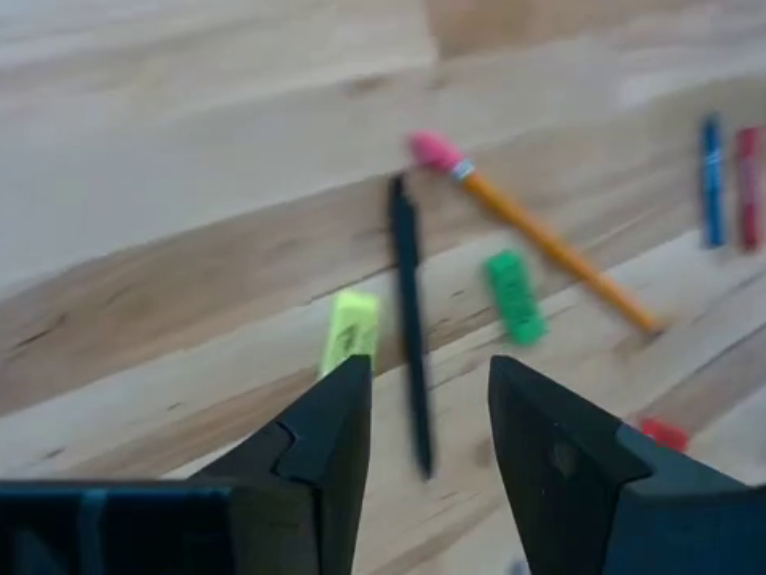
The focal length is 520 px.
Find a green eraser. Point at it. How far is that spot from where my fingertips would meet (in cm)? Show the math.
Where the fingertips would meet: at (439, 382), depth ≈ 11.0 cm
Green eraser: at (516, 297), depth ≈ 27.5 cm
Ahead = object depth - fingertip depth = 27.5 - 11.0 = 16.5 cm
Right of the fingertips ≈ 5.6 cm
Down from the fingertips ≈ -1.6 cm
Total distance = √(ahead² + right² + down²) = √(16.5² + 5.6² + (-1.6)²) = 17.5 cm
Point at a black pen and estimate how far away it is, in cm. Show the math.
Pixel: (410, 320)
Edges: (399, 175), (424, 480)
Apparent span = √((424 - 399)² + (480 - 175)²) = 306 px
Actual span ≈ 15.0 cm
Distance = focal length · actual span / apparent span = 520 · 15.0 / 306 = 25.5 cm
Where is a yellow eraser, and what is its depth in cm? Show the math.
Pixel: (350, 329)
Edges: (327, 332), (377, 343)
Apparent span = √((377 - 327)² + (343 - 332)²) = 51 px
Actual span ≈ 2.4 cm
Distance = focal length · actual span / apparent span = 520 · 2.4 / 51 = 24.5 cm
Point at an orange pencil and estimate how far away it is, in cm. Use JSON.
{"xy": [548, 243], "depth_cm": 28.3}
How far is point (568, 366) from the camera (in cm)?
29.7
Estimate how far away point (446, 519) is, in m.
0.27
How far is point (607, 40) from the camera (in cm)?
30.2
